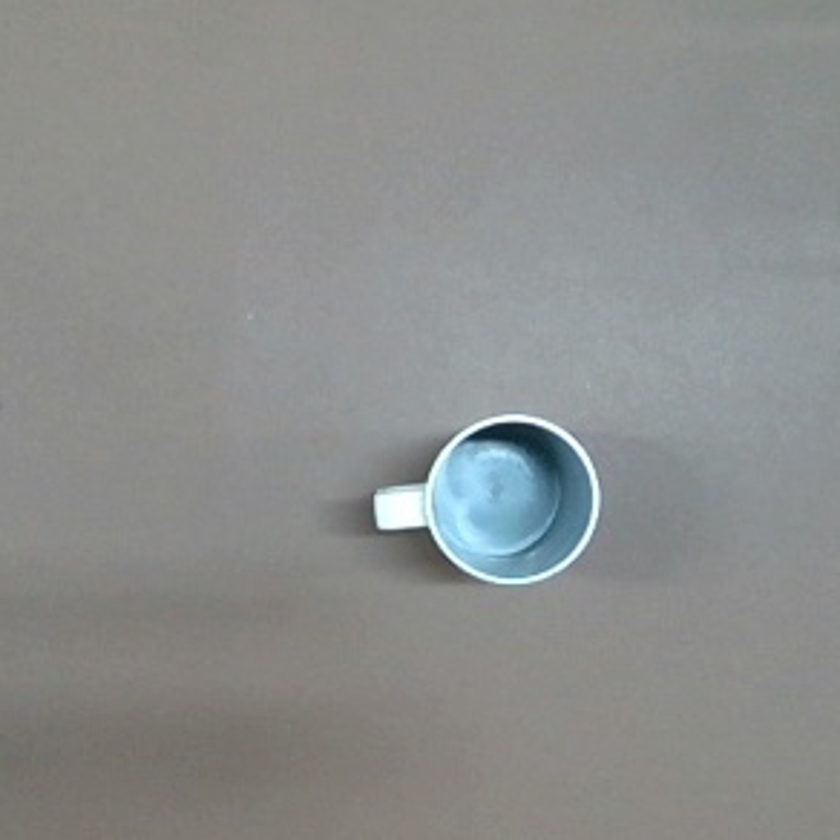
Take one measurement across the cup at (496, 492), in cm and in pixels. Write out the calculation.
Actual span: about 9.8 cm
Edges: (434, 461), (589, 538)
Span in pixels = sqrt((589 - 434)^2 + (538 - 461)^2) = 173 px
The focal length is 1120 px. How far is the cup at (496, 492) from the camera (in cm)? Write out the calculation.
Distance from the camera = focal length * actual span / span in pixels = 1120 * 9.8 / 173 = 63.4 cm
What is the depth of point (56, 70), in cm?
62.4
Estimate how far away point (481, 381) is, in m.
0.632
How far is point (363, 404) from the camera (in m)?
0.635
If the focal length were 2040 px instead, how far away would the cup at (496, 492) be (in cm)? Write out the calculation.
Distance from the camera = focal length * actual span / span in pixels = 2040 * 9.8 / 173 = 115.6 cm
